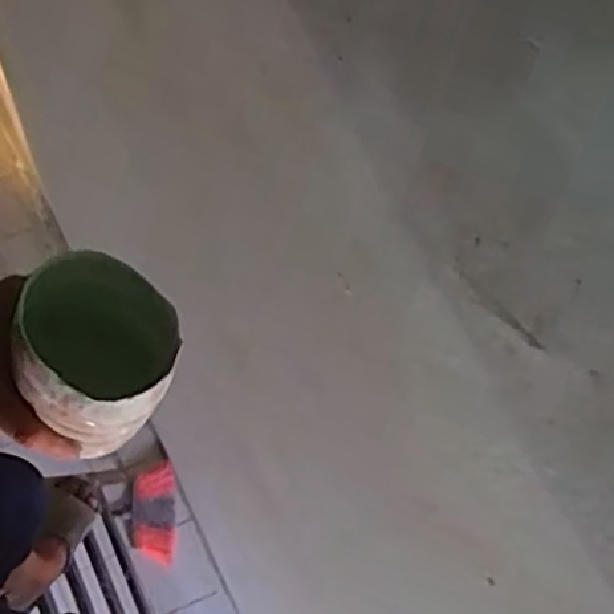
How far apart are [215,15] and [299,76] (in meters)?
0.148

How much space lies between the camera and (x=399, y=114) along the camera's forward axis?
0.603m

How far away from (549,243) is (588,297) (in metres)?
0.036

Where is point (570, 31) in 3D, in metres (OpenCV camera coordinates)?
(0.116, -0.123, 0.424)

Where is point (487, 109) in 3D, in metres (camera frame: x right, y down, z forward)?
(0.096, -0.106, 0.502)

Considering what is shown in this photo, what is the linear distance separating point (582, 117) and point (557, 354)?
0.500 feet

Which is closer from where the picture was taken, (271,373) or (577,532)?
(577,532)

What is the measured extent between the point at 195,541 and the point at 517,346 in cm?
197.8

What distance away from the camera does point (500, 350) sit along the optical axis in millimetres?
595

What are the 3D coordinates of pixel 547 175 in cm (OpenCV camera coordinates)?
(12.0, -6.6, 47.1)

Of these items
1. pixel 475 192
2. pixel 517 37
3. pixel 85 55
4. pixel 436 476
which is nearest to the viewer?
pixel 517 37

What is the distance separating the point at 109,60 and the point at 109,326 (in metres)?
0.937

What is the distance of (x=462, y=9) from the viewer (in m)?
0.489

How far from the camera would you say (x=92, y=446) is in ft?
1.645

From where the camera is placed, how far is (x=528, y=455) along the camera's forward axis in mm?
606

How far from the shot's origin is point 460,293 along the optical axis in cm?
60.8

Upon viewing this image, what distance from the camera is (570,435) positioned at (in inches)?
21.93

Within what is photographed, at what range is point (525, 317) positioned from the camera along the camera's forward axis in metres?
0.548

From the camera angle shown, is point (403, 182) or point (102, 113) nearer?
point (403, 182)

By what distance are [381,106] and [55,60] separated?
1078mm

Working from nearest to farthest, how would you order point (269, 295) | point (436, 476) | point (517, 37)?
point (517, 37) < point (436, 476) < point (269, 295)

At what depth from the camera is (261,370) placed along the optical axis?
114.8 cm

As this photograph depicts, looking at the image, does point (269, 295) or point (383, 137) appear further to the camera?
point (269, 295)
